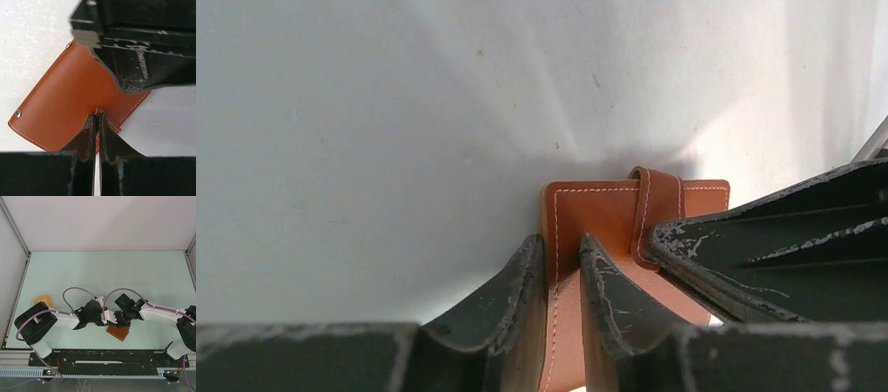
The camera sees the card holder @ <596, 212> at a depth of 6.1 inches.
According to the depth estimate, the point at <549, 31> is 5.4 inches from the camera.
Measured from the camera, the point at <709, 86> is 7.9 inches away.
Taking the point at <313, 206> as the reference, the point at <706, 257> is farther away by 1.4 inches.
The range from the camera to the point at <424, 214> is 4.9 inches.
